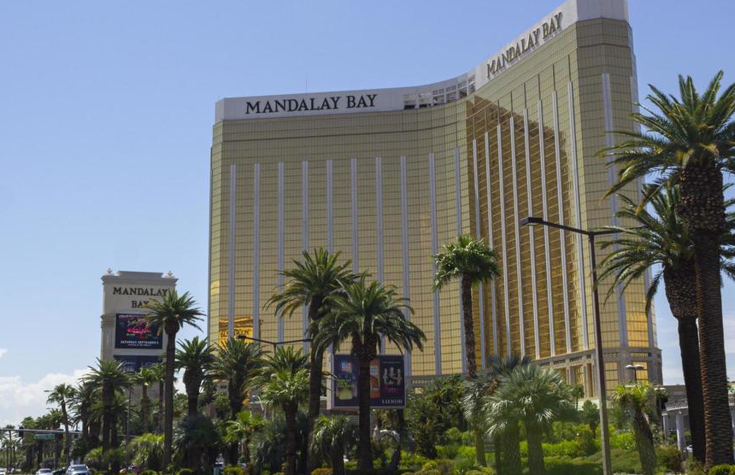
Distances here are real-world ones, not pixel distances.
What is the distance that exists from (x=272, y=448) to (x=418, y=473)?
16.2 meters

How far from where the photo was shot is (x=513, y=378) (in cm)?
4434

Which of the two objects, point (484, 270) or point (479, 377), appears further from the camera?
point (484, 270)

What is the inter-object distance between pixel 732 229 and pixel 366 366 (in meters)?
25.6

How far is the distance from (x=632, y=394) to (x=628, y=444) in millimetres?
22049

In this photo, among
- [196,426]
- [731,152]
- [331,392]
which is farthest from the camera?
[196,426]

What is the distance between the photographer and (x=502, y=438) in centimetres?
4494

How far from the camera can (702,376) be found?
41450 mm

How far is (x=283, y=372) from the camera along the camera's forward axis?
217ft

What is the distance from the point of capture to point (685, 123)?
37.0m

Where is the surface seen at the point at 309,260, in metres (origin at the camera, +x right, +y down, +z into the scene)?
(-3.84, 1.55, 65.08)

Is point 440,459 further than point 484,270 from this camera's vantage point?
No

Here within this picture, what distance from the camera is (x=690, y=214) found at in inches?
1456

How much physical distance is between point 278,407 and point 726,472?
38964mm

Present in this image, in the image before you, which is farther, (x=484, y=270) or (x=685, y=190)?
(x=484, y=270)

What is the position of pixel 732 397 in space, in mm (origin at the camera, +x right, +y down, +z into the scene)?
(20126, 8797, 53430)

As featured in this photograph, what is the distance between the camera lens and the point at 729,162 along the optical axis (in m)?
37.5

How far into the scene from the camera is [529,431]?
143 ft

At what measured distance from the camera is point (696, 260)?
38066mm

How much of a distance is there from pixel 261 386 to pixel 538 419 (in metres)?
32.0

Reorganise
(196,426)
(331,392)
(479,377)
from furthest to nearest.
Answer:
(196,426), (331,392), (479,377)

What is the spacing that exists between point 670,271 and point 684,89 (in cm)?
894

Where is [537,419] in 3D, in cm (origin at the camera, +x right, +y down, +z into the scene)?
(737, 788, 4228)
